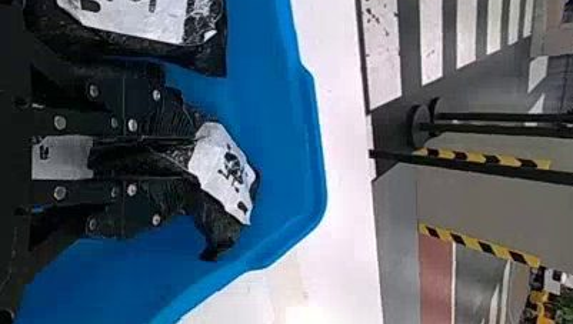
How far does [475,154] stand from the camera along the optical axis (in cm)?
208.0

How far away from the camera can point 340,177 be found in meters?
0.39

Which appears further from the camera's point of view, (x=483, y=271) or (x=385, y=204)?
(x=483, y=271)

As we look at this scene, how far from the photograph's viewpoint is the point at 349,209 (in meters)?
0.41

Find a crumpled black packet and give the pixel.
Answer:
(225,174)

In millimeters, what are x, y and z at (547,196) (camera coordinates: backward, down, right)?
(-1818, 207, 1574)

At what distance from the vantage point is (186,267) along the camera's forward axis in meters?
0.20

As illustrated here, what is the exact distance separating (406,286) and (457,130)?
134.5cm

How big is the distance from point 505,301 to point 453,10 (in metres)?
6.37

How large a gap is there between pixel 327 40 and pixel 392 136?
184.5 centimetres

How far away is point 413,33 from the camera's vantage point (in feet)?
6.80

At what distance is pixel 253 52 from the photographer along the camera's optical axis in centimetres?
22.3

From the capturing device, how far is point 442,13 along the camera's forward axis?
2361mm

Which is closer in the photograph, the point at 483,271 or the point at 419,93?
the point at 419,93

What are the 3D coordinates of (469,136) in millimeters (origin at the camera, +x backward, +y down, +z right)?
(-2368, -201, 1425)

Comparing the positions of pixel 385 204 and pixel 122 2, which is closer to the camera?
pixel 122 2

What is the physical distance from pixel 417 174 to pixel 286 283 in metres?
2.28

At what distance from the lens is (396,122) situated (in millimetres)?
2075
